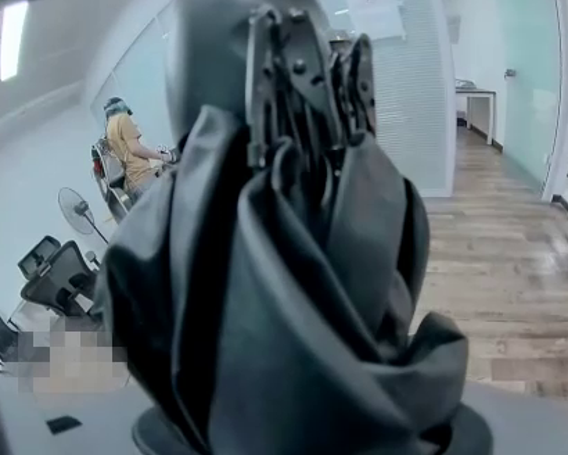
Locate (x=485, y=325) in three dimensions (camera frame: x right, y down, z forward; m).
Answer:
(0.918, 0.417, 0.625)

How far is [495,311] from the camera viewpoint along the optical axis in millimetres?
647

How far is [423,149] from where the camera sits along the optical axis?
141.9 centimetres

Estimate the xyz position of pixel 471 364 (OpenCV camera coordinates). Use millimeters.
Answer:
(763, 536, 533)

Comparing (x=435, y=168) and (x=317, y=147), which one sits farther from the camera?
(x=435, y=168)

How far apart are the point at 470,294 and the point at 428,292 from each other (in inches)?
8.80

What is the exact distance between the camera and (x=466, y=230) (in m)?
1.117

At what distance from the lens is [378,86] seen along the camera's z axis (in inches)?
51.85

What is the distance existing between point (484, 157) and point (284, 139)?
9.998ft

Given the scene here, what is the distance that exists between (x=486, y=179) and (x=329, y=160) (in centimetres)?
240.8

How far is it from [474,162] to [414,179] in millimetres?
1068

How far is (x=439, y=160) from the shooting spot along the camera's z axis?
1.393 meters

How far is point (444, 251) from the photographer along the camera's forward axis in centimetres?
106.0

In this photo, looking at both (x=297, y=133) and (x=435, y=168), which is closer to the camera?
(x=297, y=133)

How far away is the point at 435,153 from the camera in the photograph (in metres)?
1.385

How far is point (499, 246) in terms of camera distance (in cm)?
90.8

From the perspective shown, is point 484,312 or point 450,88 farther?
point 450,88

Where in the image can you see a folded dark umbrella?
[291,312]
